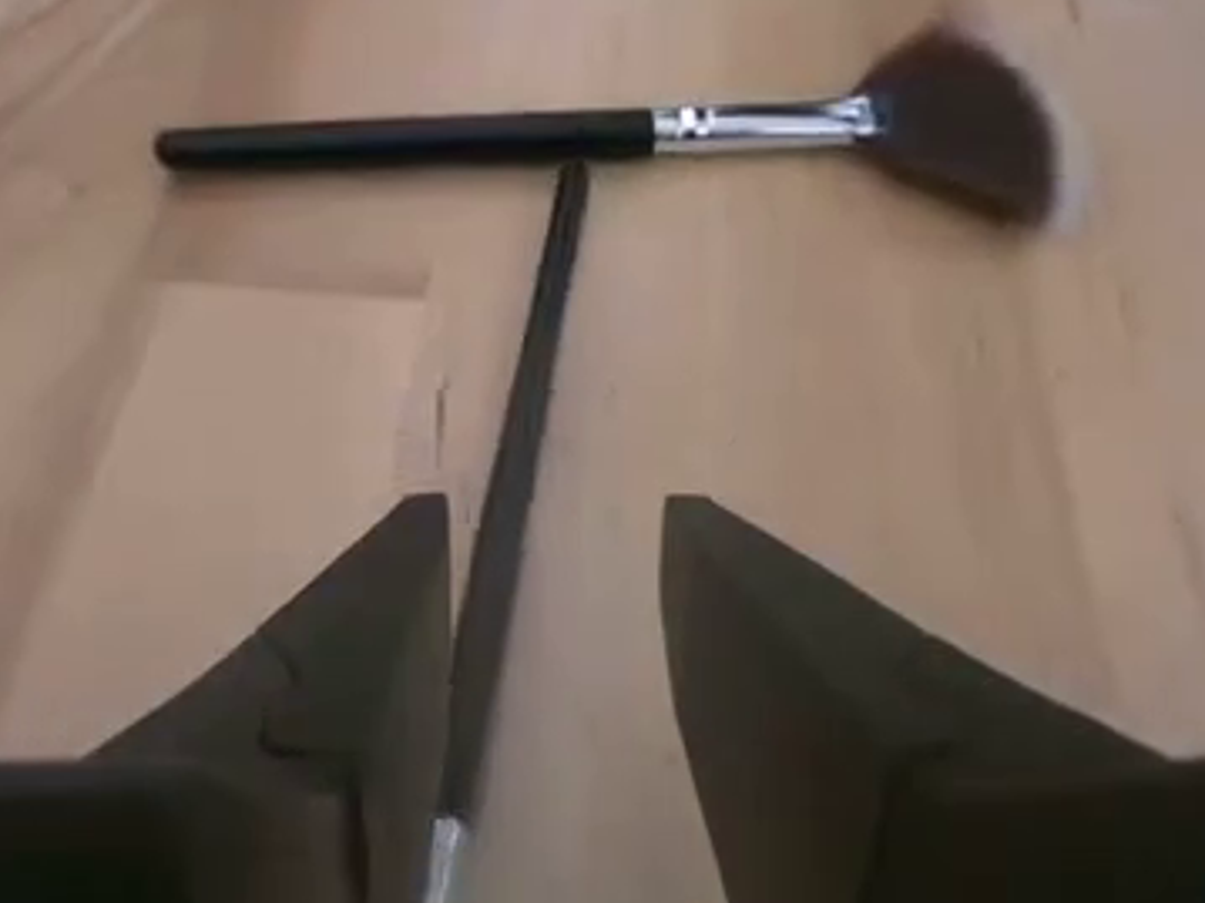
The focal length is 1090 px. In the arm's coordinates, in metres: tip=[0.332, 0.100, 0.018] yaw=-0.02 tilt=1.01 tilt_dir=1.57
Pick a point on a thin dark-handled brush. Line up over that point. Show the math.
Thin dark-handled brush: pixel (505, 481)
Going straight down, the gripper lands at: (551, 658)
Offset right in the image ≈ -0.005 m
Offset up in the image ≈ 0.024 m
Image right, in the arm's axes = (cos(yaw), sin(yaw)) = (cos(-0.02), sin(-0.02)) = (1.000, -0.020)
Image up, in the arm's axes = (-sin(yaw), cos(yaw)) = (0.020, 1.000)
Move = offset right × image right + offset up × image up = -0.005 × (1.000, -0.020) + 0.024 × (0.020, 1.000) = (-0.005, 0.024) m
Goal = tip + move = (0.332, 0.100) + (-0.005, 0.024) = (0.327, 0.124) m
Length of the move = √((-0.005)² + 0.024²) = 0.025 m
Lined up before the move (within 0.02 m)? 0.025 ≥ 0.02, so no
